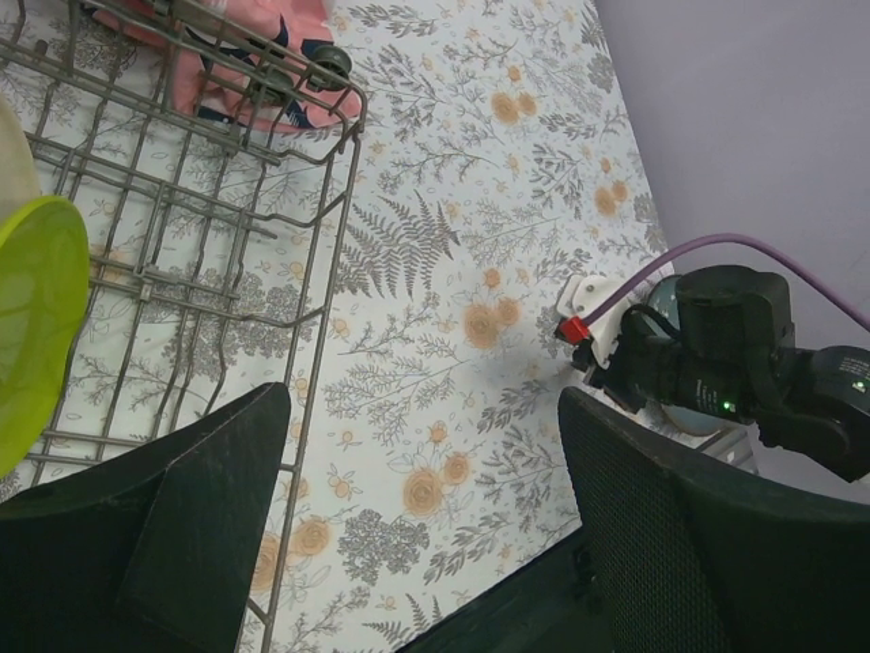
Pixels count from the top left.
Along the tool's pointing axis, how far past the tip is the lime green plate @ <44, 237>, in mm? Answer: 142
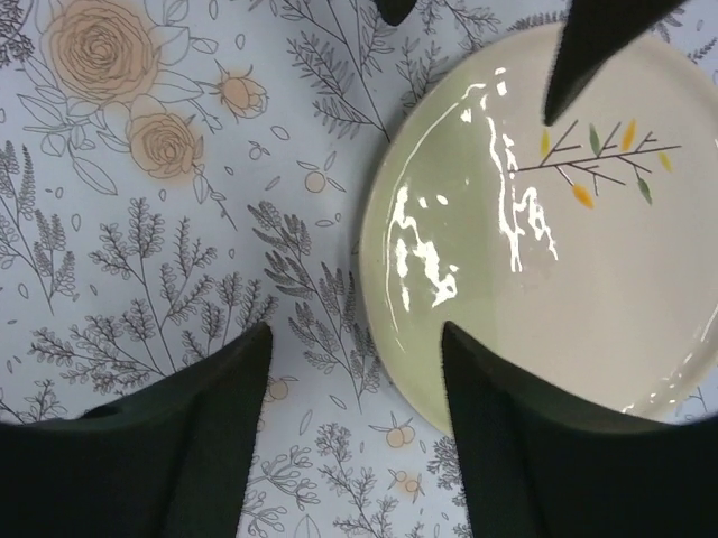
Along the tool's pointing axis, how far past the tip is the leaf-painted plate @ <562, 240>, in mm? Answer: 71
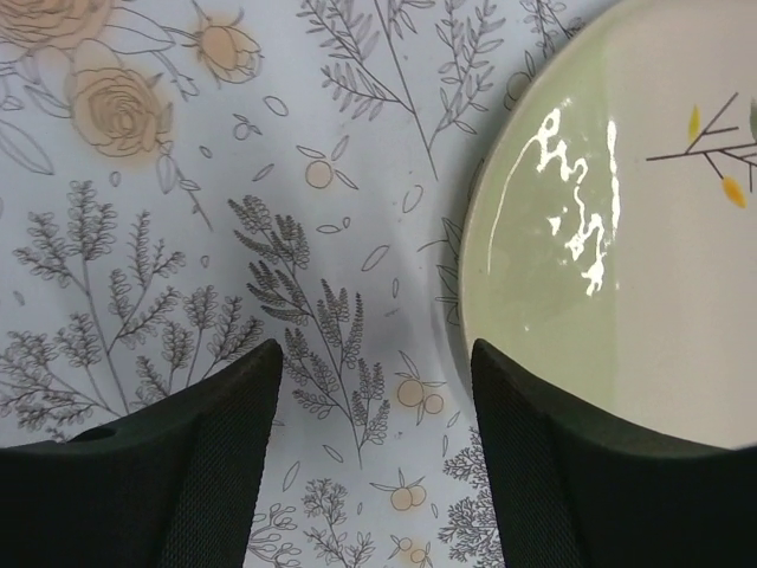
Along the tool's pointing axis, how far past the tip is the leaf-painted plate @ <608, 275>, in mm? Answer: 38
